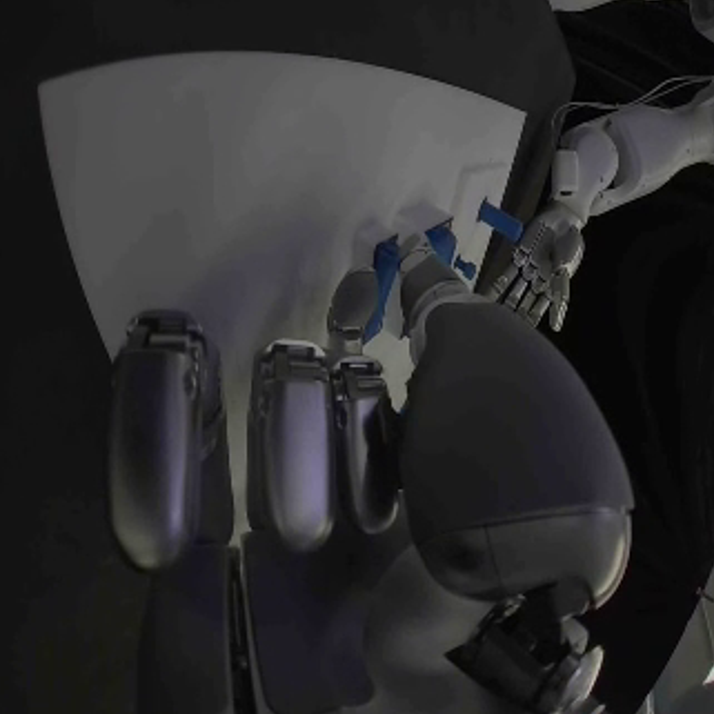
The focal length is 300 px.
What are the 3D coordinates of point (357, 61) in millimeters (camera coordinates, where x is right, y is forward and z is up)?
(-3, 97, 95)

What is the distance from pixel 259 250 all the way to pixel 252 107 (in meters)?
0.042

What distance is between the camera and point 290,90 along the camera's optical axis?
8.5 cm

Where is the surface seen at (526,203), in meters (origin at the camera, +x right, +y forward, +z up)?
(0.317, 0.473, 0.230)

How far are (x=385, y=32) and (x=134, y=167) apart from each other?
108 millimetres

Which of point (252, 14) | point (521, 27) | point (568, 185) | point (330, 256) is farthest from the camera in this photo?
point (568, 185)

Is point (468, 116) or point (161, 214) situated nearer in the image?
point (161, 214)

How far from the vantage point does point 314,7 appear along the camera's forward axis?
74 mm

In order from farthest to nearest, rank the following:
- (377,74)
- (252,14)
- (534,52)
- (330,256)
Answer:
(534,52) > (330,256) > (377,74) > (252,14)

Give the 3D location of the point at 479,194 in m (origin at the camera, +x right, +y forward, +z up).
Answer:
(0.112, 0.244, 0.120)

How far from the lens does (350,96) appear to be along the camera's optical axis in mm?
104

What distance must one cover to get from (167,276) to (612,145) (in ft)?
1.814

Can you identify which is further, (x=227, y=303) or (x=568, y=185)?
(x=568, y=185)

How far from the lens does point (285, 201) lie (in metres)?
0.107

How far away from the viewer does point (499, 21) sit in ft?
0.487

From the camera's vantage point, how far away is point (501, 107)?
21.3 centimetres

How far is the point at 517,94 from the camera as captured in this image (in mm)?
227

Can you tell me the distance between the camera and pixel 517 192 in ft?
1.257

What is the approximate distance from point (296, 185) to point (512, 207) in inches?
16.30

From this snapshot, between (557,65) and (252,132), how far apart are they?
48.9cm

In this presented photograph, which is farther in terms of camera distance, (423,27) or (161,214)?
(423,27)

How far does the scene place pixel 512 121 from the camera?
0.813ft

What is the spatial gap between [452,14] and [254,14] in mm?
124
